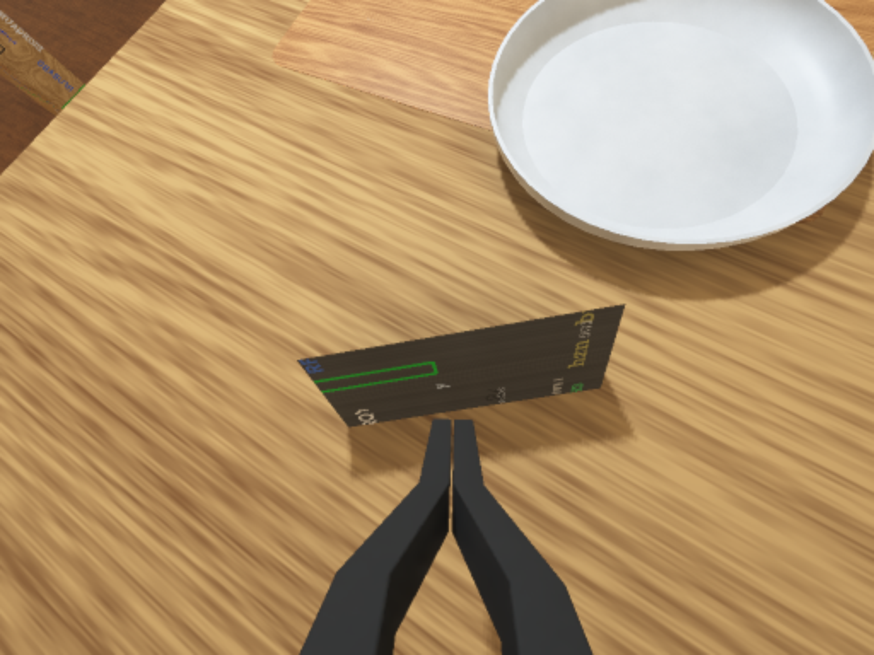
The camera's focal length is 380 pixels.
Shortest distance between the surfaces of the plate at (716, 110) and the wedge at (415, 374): 2.0 inches
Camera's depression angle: 72 deg
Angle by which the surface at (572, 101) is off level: 0 deg
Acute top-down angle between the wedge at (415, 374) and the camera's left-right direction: 8 deg
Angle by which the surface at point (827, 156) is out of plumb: 52 deg
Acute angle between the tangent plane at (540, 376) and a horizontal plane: 66 deg
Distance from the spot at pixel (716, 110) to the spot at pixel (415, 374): 9.7 inches
